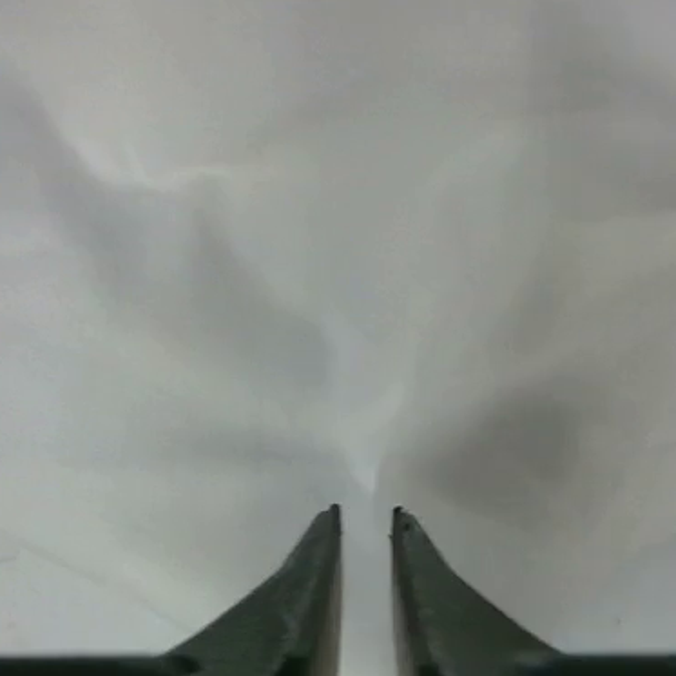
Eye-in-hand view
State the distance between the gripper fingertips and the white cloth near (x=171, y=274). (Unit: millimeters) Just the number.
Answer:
75
